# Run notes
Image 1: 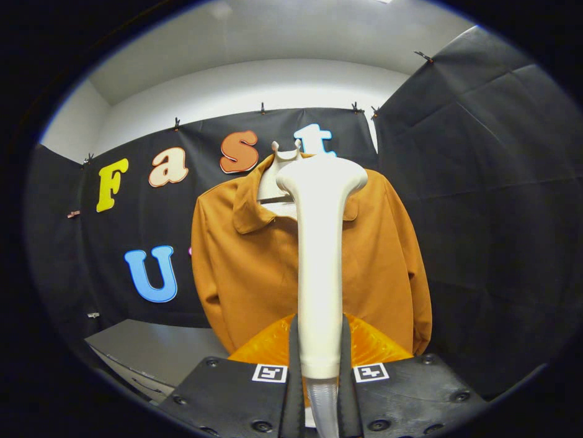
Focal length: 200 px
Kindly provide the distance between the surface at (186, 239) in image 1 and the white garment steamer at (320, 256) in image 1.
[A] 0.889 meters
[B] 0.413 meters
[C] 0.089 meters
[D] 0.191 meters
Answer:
[A]
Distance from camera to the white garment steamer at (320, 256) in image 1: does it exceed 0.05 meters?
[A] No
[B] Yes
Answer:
[B]
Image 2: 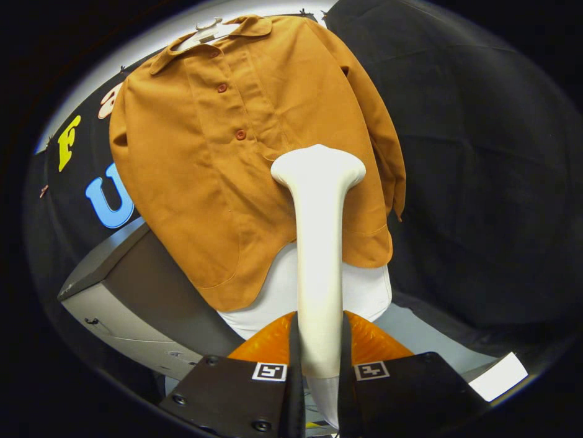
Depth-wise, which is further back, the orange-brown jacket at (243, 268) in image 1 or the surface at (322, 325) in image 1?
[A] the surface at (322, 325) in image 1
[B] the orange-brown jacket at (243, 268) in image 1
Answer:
[B]
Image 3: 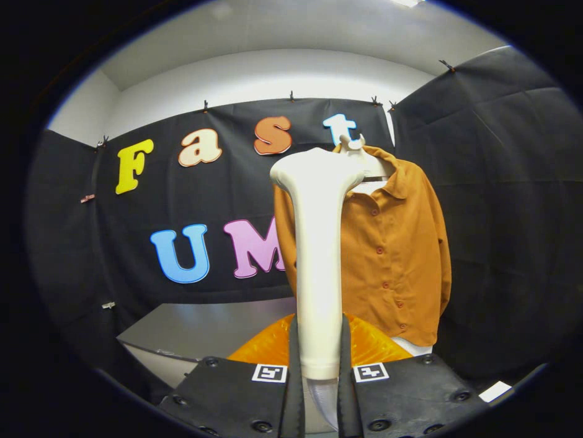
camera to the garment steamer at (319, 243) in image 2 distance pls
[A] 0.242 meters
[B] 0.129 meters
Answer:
[B]
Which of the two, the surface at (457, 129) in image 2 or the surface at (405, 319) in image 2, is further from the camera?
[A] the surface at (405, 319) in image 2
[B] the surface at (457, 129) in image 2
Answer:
[A]
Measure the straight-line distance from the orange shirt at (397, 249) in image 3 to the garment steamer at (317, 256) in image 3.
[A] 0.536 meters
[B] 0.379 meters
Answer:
[B]
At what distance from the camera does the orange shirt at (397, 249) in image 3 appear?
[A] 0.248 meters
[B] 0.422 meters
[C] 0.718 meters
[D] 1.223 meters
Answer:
[B]
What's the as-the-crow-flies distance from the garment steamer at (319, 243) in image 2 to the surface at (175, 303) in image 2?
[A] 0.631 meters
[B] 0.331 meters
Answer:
[B]
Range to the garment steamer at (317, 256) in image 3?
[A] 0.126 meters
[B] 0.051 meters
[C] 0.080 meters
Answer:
[A]
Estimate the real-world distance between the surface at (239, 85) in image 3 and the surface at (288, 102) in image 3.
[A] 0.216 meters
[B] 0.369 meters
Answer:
[B]
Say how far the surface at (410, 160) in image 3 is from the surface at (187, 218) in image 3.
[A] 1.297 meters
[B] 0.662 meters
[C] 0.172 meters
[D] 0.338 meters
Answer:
[A]
